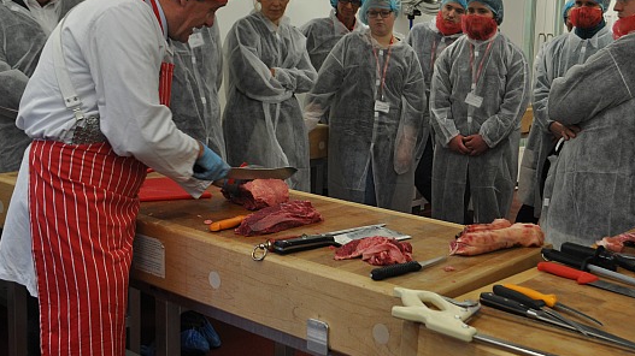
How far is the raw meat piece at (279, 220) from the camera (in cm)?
229.3
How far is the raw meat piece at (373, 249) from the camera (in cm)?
199.3
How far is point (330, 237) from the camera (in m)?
2.113
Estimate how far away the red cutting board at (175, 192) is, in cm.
263.4
